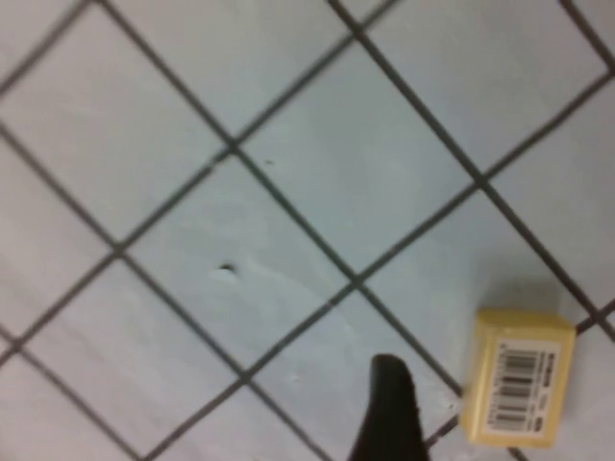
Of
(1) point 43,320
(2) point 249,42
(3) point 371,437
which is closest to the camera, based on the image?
(3) point 371,437

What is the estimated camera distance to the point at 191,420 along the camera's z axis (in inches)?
16.80

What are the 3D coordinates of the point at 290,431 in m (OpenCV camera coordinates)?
(-0.006, 0.143, 0.425)

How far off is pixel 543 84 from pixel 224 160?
0.651 ft

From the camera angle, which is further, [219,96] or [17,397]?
[17,397]

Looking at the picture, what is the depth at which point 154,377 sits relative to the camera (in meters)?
0.41

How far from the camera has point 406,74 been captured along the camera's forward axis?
347mm

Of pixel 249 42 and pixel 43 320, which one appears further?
pixel 43 320

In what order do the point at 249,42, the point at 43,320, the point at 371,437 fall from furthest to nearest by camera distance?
1. the point at 43,320
2. the point at 249,42
3. the point at 371,437

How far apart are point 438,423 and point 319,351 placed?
0.10 metres

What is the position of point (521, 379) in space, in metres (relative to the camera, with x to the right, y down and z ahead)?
(0.136, 0.088, 0.357)

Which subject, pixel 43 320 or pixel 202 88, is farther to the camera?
pixel 43 320

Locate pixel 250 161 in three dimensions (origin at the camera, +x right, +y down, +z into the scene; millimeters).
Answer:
(-31, -48, 364)

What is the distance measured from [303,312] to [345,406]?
7.9cm

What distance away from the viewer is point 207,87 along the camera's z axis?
0.35 m

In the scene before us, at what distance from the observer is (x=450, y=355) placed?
400 mm

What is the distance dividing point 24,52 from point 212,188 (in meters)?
0.14

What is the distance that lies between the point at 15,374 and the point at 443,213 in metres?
0.32

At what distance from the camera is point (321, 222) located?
0.37m

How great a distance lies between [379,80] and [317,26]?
0.05 meters

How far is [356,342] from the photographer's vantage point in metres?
0.40

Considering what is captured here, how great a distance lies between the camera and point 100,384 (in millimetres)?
415

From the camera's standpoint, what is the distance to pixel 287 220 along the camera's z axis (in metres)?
0.38
